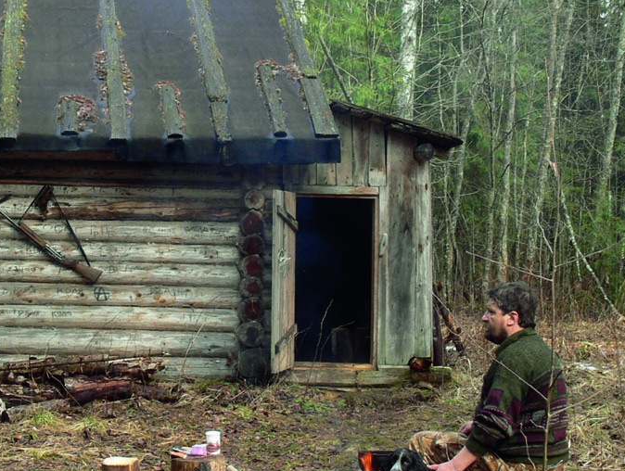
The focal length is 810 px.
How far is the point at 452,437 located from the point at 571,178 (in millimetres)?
17421

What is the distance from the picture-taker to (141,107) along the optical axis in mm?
8728

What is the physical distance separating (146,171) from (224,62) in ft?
5.64

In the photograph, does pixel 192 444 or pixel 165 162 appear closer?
pixel 192 444

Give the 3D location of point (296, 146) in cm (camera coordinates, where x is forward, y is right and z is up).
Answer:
(870, -19, 94)

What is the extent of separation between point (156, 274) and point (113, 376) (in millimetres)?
1225

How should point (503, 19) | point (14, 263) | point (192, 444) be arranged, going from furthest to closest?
point (503, 19)
point (14, 263)
point (192, 444)

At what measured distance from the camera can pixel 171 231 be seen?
893 centimetres

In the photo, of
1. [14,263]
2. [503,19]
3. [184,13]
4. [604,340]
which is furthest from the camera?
[503,19]

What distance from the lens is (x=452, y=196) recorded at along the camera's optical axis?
794 inches

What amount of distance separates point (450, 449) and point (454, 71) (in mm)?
14948

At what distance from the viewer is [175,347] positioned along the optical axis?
8.84 metres

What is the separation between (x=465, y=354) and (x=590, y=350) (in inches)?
66.0

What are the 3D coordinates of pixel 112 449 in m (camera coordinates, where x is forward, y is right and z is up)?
(6.70, -1.69, -1.81)

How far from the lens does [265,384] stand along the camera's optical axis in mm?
8977

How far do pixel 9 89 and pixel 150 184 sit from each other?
1848 mm

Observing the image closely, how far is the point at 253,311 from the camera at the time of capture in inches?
353

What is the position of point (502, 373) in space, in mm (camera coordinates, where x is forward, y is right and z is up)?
(4364, 969, -716)

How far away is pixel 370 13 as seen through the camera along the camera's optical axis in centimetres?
1862

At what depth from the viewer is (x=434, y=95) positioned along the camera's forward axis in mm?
20452

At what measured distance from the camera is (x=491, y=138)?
19015 millimetres

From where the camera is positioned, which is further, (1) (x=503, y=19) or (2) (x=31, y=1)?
(1) (x=503, y=19)

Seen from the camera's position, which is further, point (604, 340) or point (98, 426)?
point (604, 340)
